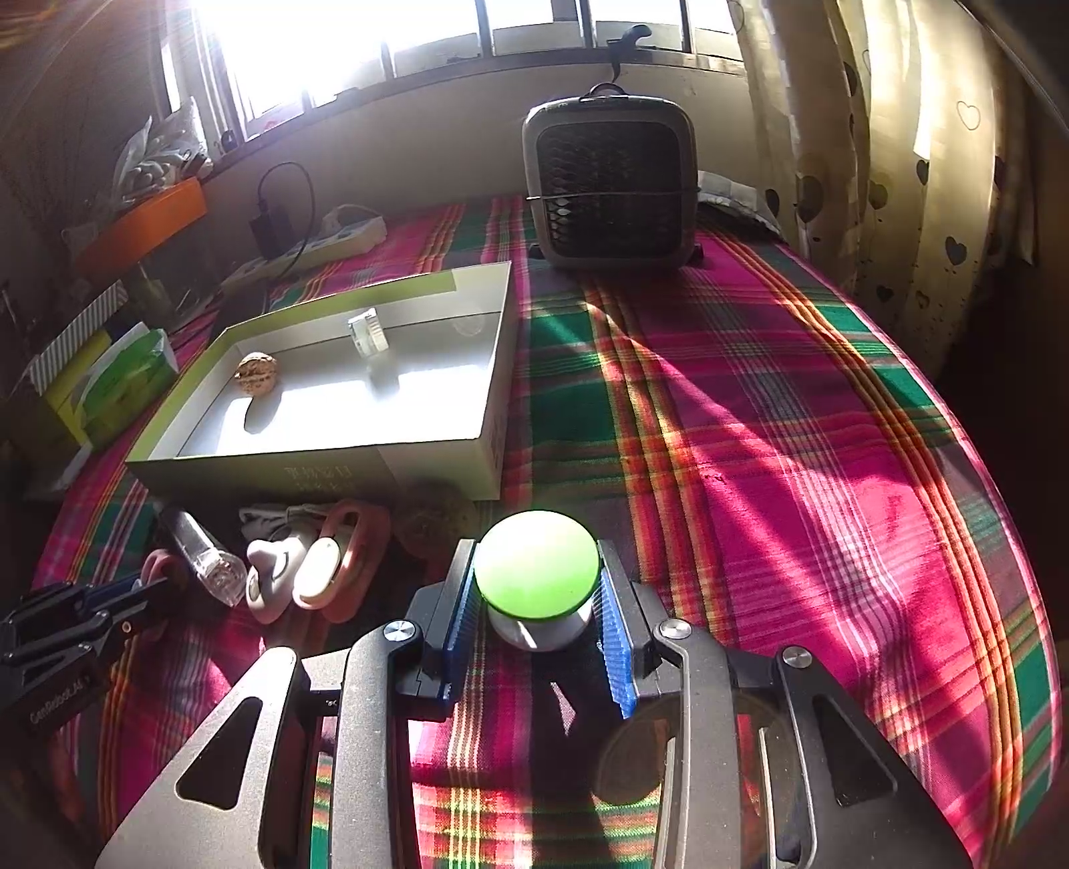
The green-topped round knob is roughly thirty-two millimetres across.
